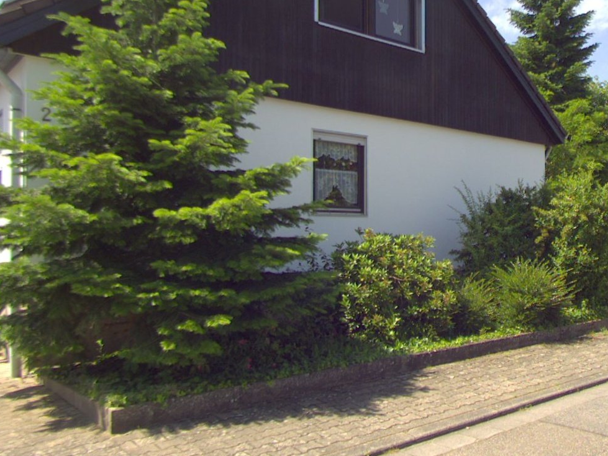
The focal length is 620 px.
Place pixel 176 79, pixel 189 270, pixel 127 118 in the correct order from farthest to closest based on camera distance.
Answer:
pixel 176 79 > pixel 127 118 > pixel 189 270

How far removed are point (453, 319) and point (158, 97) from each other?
4.62 metres

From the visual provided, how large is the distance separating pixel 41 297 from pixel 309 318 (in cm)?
291

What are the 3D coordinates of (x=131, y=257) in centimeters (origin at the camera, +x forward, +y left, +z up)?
(605, 156, -26)

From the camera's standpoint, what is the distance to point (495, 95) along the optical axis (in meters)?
11.6

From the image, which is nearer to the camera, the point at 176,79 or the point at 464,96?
the point at 176,79

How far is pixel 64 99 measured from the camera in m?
5.81

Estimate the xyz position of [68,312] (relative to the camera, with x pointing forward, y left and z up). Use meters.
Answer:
(5.42, 1.89, -0.66)

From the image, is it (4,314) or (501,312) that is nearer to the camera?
(4,314)

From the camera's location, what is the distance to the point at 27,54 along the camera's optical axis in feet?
24.4

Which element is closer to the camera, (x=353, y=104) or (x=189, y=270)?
(x=189, y=270)

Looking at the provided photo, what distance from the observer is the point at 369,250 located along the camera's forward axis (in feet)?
25.8

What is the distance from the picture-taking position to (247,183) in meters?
5.84

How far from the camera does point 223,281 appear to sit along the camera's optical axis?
5.78 metres

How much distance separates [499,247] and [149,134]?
579cm

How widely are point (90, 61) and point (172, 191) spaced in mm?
1339

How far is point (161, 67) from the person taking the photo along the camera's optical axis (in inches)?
245

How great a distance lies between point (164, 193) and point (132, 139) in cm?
57

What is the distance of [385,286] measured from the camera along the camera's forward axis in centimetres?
758

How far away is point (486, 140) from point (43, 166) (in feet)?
27.2

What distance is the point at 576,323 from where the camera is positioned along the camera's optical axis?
27.6ft

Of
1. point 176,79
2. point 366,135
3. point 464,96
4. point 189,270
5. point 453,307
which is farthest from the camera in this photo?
point 464,96

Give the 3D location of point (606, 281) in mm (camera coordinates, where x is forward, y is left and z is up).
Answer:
(9114, -4751, -812)
